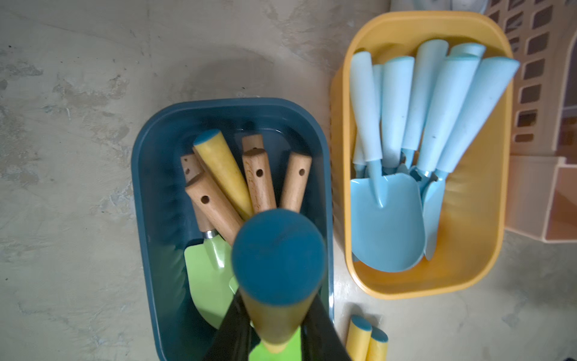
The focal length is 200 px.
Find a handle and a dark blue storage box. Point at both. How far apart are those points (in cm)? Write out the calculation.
Handle: pixel (299, 161), depth ≈ 18.7 cm
Dark blue storage box: pixel (251, 119), depth ≈ 20.0 cm
Difference across the image ≈ 6.1 cm
Depth difference = 20.0 - 18.7 = 1.3 cm
Straight-line distance = √(difference across the image² + depth difference²) = √(6.1² + 1.3²) = 6.2 cm
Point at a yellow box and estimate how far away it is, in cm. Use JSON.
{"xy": [469, 241], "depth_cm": 21.7}
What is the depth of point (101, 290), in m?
0.23
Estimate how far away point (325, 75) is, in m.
0.23
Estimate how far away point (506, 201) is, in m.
0.20
